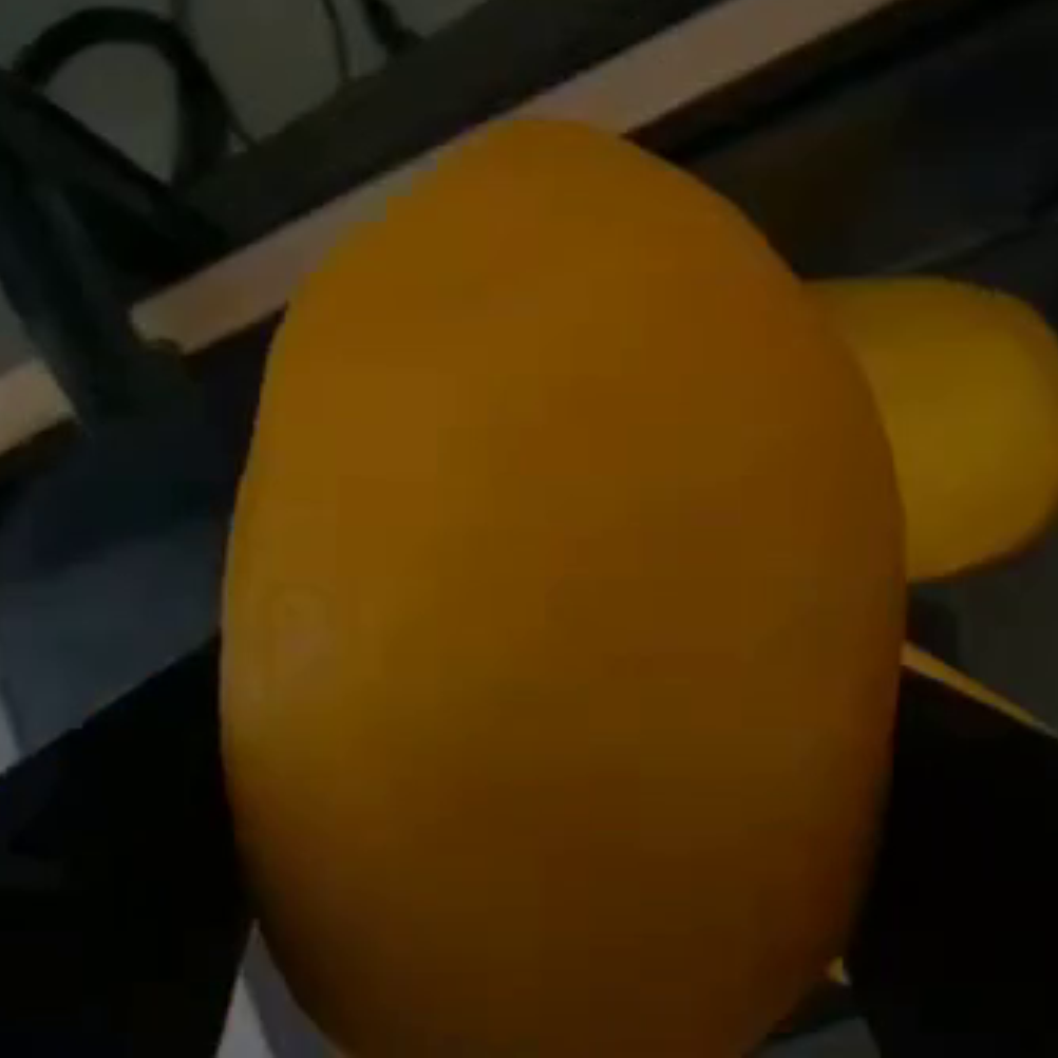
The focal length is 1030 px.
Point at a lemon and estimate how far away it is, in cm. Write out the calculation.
Position in the image: (980, 422)
Endpoints: (943, 281), (1028, 540)
Span in the image = sqrt((1028 - 943)**2 + (540 - 281)**2) = 273 px
Real span ~ 4.0 cm
Depth = focal length * real span / span in the image = 1030 * 4.0 / 273 = 15.1 cm
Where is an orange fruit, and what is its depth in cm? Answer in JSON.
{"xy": [568, 565], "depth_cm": 7.2}
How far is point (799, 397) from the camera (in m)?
0.076
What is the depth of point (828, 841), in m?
0.076
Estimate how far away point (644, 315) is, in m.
0.075
